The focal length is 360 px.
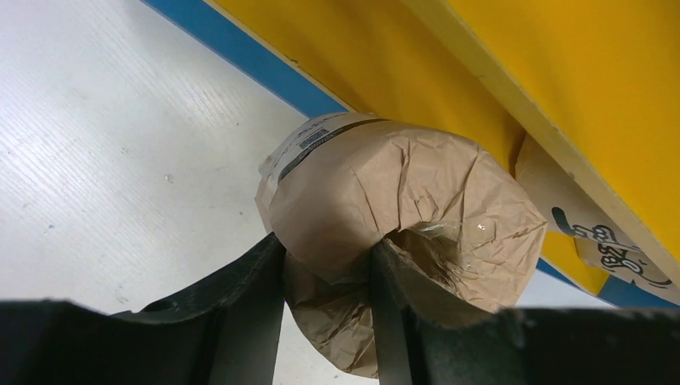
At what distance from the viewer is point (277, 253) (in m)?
0.120

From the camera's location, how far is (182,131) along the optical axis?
31.6 cm

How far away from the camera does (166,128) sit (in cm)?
31.0

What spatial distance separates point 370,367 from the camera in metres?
0.137

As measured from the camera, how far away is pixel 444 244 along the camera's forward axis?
5.40 inches

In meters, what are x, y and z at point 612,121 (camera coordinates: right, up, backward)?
(0.085, 0.022, -0.112)

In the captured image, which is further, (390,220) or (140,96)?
(140,96)

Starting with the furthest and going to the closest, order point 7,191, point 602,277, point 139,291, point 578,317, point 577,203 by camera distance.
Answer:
point 602,277 → point 139,291 → point 7,191 → point 577,203 → point 578,317

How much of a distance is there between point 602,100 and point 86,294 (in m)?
0.384

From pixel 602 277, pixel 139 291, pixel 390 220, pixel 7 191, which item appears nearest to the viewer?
pixel 390 220

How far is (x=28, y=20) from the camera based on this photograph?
10.27 inches

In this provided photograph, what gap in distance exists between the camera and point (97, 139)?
292 millimetres

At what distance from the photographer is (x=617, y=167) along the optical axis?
0.118 metres

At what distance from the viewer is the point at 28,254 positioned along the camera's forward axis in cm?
29.0

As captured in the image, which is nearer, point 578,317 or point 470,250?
point 578,317

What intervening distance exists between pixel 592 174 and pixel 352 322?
0.316 feet

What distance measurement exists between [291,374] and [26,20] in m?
0.406

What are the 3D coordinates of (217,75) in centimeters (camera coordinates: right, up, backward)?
(-10.7, 10.3, -31.7)

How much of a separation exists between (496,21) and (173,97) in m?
0.287

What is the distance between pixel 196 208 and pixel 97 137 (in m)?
0.098

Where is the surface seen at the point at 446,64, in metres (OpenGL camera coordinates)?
(0.070, 0.084, -0.238)

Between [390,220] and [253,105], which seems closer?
[390,220]

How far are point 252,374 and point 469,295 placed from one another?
8.8 centimetres
